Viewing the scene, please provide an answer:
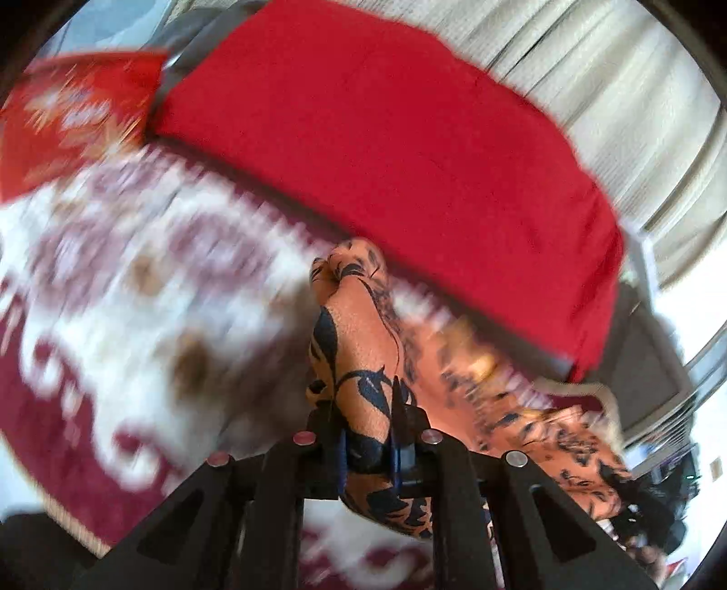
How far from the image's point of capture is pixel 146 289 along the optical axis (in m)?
0.193

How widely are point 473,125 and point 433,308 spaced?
0.396 metres

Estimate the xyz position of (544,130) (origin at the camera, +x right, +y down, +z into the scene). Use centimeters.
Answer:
(44.1, -43.9, 45.7)

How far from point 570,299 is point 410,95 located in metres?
0.581

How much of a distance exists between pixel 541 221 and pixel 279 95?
1.953 ft

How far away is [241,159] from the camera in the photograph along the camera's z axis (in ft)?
1.336

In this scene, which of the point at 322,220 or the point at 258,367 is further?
the point at 322,220

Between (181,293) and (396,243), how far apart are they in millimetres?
357

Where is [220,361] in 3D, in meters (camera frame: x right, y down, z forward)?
(-0.121, 0.043, 0.215)

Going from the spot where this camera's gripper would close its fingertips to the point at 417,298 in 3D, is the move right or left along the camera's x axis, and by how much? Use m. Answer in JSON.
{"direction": "right", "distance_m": 0.091}

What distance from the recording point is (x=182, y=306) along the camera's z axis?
0.215 metres

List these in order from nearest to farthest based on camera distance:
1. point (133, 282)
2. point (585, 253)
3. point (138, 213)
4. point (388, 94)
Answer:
point (133, 282) → point (138, 213) → point (388, 94) → point (585, 253)

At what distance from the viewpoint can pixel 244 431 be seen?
0.190 m

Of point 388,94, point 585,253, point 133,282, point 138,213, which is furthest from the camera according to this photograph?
point 585,253

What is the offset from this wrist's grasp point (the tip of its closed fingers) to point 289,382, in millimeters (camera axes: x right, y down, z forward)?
(-65, 30, 113)

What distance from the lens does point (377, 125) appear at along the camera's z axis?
430 mm

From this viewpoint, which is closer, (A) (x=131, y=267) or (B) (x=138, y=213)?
(A) (x=131, y=267)

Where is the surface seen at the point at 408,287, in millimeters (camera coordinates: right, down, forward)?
(78, -40, 459)

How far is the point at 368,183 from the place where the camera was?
45.0cm

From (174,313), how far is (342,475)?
0.214m

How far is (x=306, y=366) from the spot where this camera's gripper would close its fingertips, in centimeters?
14.9

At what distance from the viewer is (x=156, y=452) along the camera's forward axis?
0.138 metres

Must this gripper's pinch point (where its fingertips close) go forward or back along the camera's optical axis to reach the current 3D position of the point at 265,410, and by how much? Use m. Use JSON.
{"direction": "forward", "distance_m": 0.081}

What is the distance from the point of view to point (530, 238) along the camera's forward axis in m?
0.502

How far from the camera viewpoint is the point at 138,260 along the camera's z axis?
7.74 inches

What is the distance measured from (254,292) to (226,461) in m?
0.240
